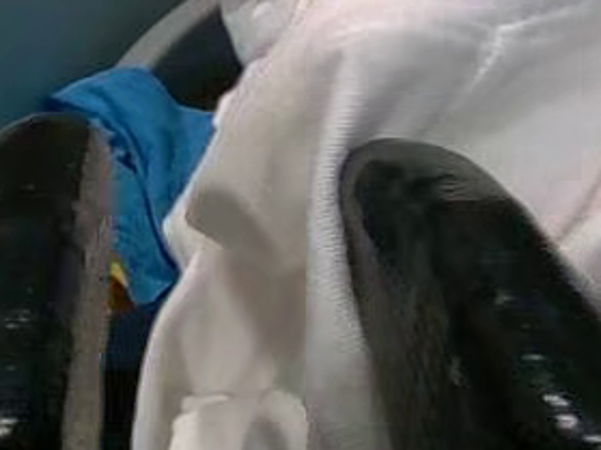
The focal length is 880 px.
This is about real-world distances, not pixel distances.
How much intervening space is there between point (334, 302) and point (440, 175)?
0.019m

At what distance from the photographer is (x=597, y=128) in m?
0.129

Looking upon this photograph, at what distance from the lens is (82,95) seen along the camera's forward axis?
0.318 m

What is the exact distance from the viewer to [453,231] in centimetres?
7.8

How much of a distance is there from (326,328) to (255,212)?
3.7 cm

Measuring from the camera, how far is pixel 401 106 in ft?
0.376

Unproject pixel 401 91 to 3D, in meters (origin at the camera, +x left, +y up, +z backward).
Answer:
(-0.013, 0.017, -0.114)

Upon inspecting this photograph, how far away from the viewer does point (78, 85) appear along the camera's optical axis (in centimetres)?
32.1

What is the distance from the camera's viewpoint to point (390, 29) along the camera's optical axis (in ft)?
0.376

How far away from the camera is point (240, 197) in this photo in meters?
0.133

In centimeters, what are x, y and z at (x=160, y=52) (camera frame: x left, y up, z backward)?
(5.7, 7.0, -34.8)

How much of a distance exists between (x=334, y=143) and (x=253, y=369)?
2.51 inches

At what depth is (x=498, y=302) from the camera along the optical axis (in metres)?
0.071

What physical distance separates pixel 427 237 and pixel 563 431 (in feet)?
0.071

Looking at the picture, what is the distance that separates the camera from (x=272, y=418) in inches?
5.15

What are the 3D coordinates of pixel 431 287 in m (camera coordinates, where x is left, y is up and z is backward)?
(-0.011, -0.005, -0.077)
